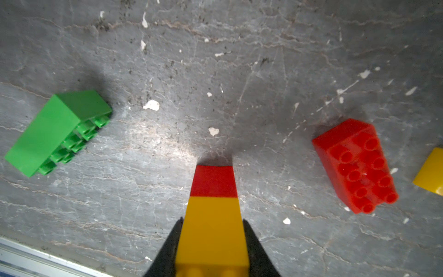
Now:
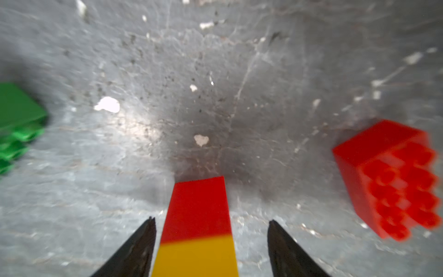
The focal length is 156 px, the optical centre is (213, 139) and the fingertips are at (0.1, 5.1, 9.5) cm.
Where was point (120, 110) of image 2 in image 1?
[159, 109]
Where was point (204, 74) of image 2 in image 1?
[217, 85]
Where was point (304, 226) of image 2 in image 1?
[295, 207]
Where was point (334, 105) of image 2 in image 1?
[310, 107]
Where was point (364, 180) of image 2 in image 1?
[333, 161]
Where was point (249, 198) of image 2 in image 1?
[249, 179]
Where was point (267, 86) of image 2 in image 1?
[260, 93]
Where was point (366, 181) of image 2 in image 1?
[334, 161]
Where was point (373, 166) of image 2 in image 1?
[336, 149]
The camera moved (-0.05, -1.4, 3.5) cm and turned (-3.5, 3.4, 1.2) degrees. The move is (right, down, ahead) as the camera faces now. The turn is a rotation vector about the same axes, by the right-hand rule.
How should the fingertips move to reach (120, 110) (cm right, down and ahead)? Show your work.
In image 1: (159, 109)
Lens distortion: small
Without the rotation = (159, 109) rotated by (3.5, -3.4, -1.2) degrees = (147, 99)
Disparity in x = 147 - 120 = 27 px
Pixels from centre = 147 - 213 = -66 px
Depth = (focal length * move right - pixels from centre * move ahead) / disparity = (156 * (-0.05) - (-66) * 3.5) / 27 = (-7.8 - (-231)) / 27 = 223.2 / 27 = 8.3 cm
Right of the camera = (x - centre x) * depth / focal length = (120 - 213) * 8.3 / 156 = -4.9 cm
Down from the camera = (y - centre y) * depth / focal length = (110 - 139) * 8.3 / 156 = -1.5 cm
From the fingertips = (right, down, depth) - fingertips = (-4.9, -1.5, 8.3) - (0.1, 5.1, 9.5) = (-5.0, -6.6, -1.2) cm
Would closing now pinch that exact spot? no
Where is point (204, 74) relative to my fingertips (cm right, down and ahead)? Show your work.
In image 1: (217, 85)
Lens distortion: small
Without the rotation = (217, 85) rotated by (3.5, -3.4, -1.2) degrees = (206, 74)
Disparity in x = 206 - 204 = 2 px, too small to triangulate
Depth by eye: about 7.6 cm
Right of the camera: about -0.4 cm
Down from the camera: about -3.0 cm
From the fingertips = (right, down, depth) - fingertips = (-0.4, -3.0, 7.6) - (0.1, 5.1, 9.5) = (-0.5, -8.1, -1.9) cm
Would closing now pinch that exact spot? no
